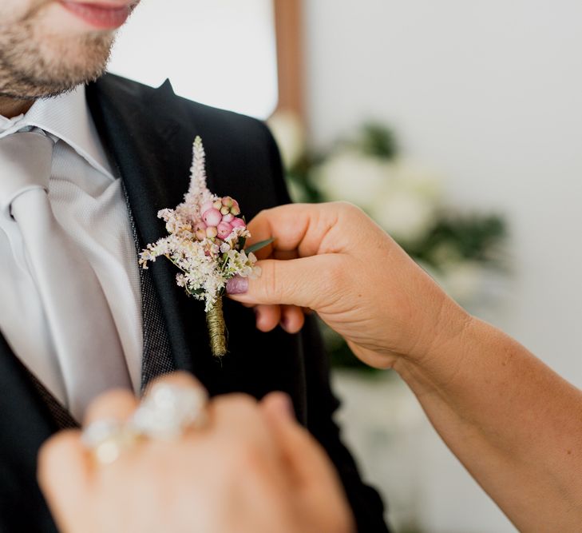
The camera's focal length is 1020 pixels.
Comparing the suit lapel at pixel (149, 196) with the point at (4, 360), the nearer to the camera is the point at (4, 360).
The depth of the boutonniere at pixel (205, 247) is 56.6 cm.
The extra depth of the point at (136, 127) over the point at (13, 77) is 8.9 cm.
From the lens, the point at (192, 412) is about 40.7 cm away.
